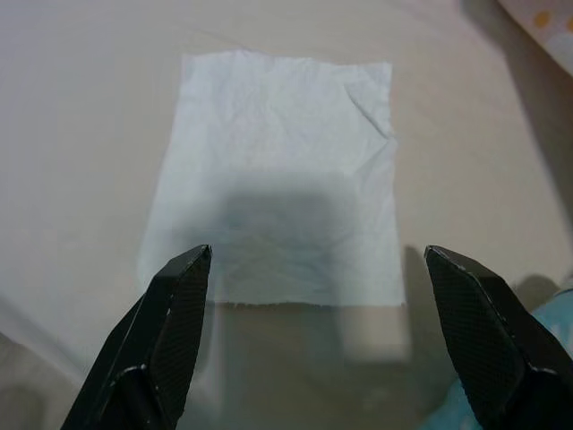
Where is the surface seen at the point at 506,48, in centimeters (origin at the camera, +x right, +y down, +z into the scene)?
(10.1, -7.5, 16.8)

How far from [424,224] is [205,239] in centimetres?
8.2

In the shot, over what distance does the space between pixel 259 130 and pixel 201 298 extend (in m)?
0.080

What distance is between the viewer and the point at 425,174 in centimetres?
14.6

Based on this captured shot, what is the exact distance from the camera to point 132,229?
0.454 feet

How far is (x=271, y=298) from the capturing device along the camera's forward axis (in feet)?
0.416

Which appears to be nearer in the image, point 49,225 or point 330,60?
point 49,225

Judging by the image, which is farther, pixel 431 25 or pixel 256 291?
pixel 431 25

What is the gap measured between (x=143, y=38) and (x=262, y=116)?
0.263ft

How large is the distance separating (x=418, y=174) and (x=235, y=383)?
0.339ft

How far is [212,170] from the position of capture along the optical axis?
14.6cm

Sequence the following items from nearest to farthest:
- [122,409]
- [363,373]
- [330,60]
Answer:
[122,409] → [363,373] → [330,60]

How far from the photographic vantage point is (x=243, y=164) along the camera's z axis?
0.481 ft

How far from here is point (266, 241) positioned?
13.3cm

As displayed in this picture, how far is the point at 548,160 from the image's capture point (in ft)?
0.493

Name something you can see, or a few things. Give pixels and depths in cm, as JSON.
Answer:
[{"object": "tissue", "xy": [278, 179], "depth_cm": 14.3}]

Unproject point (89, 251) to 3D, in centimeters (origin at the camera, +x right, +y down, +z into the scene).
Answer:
(-7.5, 1.6, 13.7)

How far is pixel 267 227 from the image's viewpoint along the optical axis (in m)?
0.135
